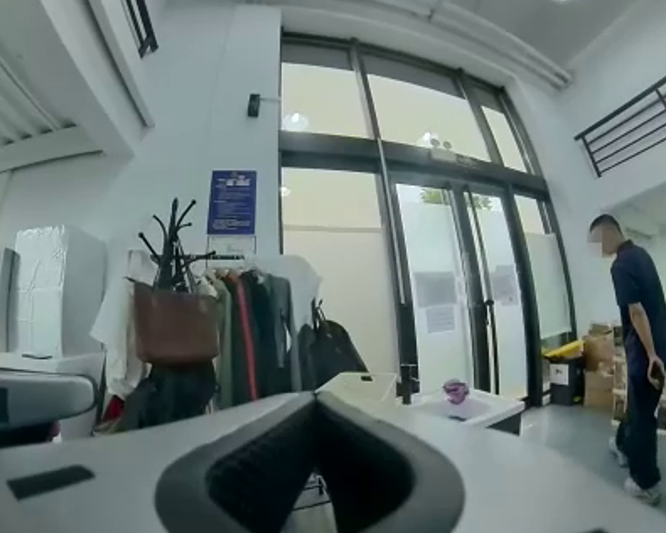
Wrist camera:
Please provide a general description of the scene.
The photo shows a bright interior with white walls and tall, dark-framed windows and doors. Garments hang on a rack on the left, while an individual in dark clothing stands on the right near some stacked boxes. Parts of the gripper or its mount are visible in the foreground.
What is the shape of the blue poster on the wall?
An upright rectangle.
Can you tell how far the point at (353, 387) is from the camera (inches)?
About 41.5 inches
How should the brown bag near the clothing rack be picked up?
It should be grasped gently from the top and lifted clear of the coat stand and nearby garments.
